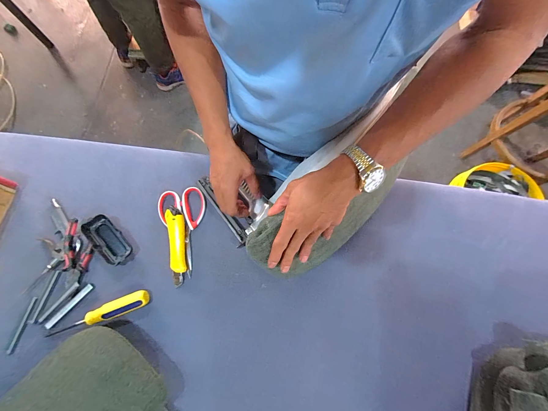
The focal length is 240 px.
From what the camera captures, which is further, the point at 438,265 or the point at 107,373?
the point at 438,265

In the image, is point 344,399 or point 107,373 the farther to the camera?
point 344,399

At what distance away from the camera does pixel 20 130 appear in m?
1.402

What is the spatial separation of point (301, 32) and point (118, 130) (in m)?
1.574

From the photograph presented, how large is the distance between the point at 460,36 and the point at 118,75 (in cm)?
184.9

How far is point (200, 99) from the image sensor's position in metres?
0.385

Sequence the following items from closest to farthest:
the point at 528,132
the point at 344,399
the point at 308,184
the point at 308,184 < the point at 344,399 < the point at 528,132

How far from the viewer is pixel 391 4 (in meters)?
0.185

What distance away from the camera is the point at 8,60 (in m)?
1.538

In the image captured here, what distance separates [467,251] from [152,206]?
0.707 metres

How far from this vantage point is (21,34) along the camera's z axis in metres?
1.560

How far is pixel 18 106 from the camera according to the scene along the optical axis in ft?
4.784

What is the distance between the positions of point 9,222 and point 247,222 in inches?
20.33

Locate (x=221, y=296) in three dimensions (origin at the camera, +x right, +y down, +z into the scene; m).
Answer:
(-0.107, 0.185, 0.483)

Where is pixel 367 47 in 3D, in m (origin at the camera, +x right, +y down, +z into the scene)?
(0.087, -0.148, 0.221)

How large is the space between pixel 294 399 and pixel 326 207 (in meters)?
0.366

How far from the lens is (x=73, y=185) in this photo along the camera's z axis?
1.793 feet

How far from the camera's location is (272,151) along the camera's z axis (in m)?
0.464

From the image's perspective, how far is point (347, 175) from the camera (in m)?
0.290

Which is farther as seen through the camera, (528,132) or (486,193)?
(528,132)

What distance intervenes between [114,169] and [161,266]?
271mm

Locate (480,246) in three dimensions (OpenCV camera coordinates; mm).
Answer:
(457, 91, 526)

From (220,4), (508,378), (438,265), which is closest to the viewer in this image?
(220,4)
